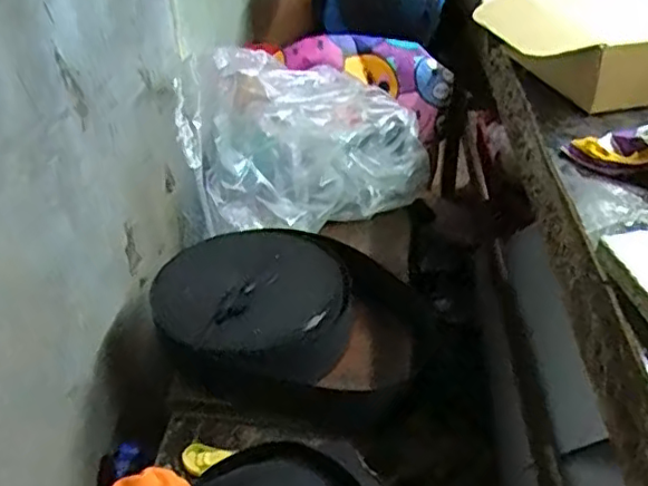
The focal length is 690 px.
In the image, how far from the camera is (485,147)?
1.772m

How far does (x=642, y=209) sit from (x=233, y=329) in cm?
39.5

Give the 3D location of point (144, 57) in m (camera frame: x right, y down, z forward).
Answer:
(-0.231, -0.239, 0.881)

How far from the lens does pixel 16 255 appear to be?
0.624 m

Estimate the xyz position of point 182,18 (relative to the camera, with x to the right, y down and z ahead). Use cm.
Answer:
(-22.3, -35.4, 107.9)

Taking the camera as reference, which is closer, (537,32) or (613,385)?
(613,385)

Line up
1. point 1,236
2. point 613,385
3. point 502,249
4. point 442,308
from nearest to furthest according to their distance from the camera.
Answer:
point 613,385 → point 1,236 → point 502,249 → point 442,308

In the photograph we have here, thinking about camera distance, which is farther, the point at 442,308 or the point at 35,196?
the point at 442,308

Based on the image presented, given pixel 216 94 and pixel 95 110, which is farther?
pixel 216 94

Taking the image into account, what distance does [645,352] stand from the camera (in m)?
0.422

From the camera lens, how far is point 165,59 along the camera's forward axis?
0.935 m

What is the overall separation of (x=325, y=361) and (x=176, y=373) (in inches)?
6.00

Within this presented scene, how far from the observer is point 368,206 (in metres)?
0.948

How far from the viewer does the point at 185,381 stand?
2.273 feet

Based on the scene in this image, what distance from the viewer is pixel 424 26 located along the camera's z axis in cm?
118.6

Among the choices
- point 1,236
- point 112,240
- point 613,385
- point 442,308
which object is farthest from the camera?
point 442,308

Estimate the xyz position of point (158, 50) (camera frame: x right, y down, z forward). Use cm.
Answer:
(-22.1, -25.8, 91.9)

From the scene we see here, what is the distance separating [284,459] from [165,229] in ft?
1.554

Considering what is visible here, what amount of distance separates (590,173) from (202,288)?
0.408 metres

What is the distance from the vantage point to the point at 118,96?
32.17 inches

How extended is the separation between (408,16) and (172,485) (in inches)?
35.06

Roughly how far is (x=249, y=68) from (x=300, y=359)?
0.408 metres

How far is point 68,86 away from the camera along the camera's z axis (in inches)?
27.43
